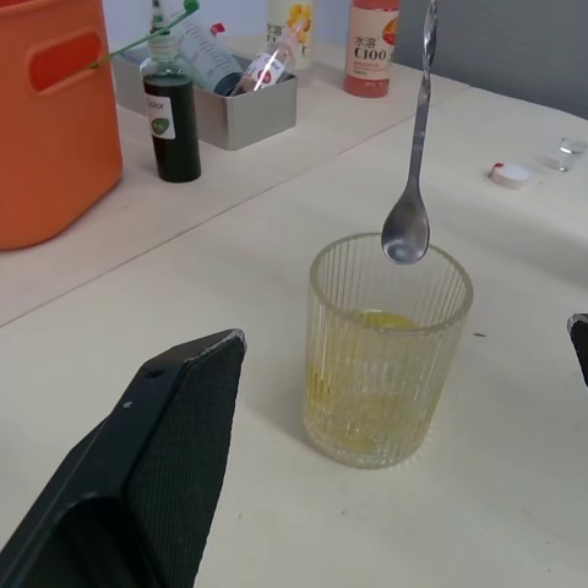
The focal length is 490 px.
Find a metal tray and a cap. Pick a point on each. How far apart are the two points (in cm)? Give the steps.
Metal tray: at (237, 109), depth ≈ 46.6 cm
Cap: at (507, 173), depth ≈ 49.3 cm
Difference across the image ≈ 27.5 cm
Depth difference = 49.3 - 46.6 = 2.7 cm
Distance = √(difference across the image² + depth difference²) = √(27.5² + 2.7²) = 27.6 cm
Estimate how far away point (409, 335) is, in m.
0.190
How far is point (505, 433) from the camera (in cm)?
26.1
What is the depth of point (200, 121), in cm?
48.4
